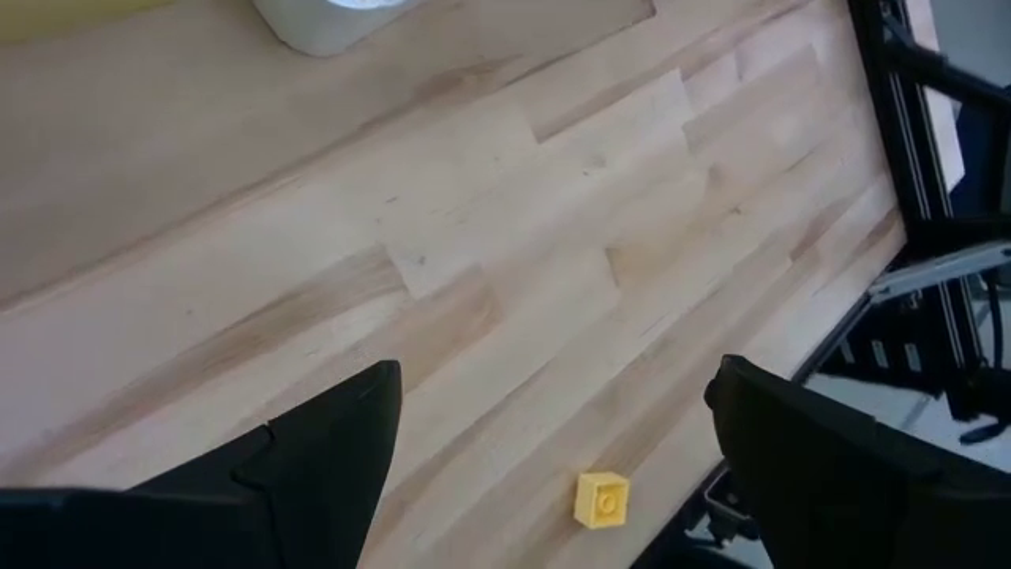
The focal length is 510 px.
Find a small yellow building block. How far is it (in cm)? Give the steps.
Pixel: (602, 490)
Opposite edges: (602, 473), (602, 527)
Span in pixels = 527 - 473 = 54 px
Physical span ≈ 3.7 cm
Distance = focal length · physical span / span in pixels = 510 · 3.7 / 54 = 34.9 cm
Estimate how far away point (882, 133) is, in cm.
57.8
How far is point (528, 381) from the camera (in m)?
0.350
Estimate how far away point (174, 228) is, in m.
0.245
